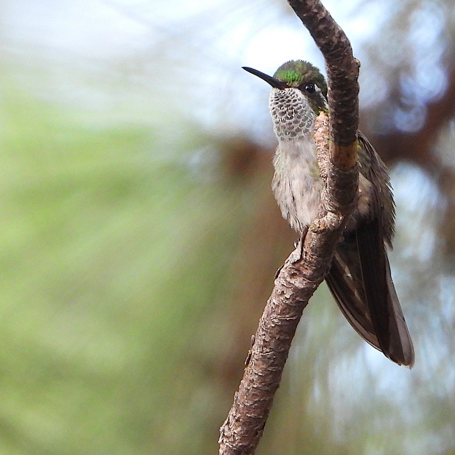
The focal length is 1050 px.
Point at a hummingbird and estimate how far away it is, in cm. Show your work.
Location: (361, 227)
Edges: (280, 66), (410, 367)
Span in pixels = √((410 − 280)² + (367 − 66)²) = 328 px
Real span ≈ 9.5 cm
Depth = focal length × real span / span in pixels = 1050 × 9.5 / 328 = 30.4 cm
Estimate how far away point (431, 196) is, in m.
0.29
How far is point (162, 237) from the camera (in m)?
0.28
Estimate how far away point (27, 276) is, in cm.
26.5
